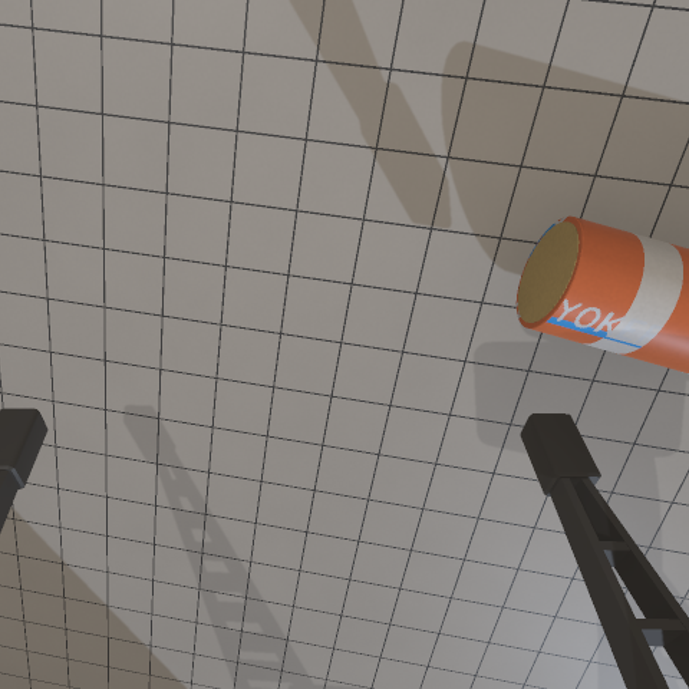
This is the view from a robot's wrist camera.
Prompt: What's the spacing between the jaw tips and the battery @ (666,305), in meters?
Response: Around 0.082 m

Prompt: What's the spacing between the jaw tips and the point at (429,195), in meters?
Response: Around 0.065 m

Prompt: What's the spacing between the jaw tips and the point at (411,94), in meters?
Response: Around 0.080 m

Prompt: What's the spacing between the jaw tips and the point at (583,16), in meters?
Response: Around 0.107 m

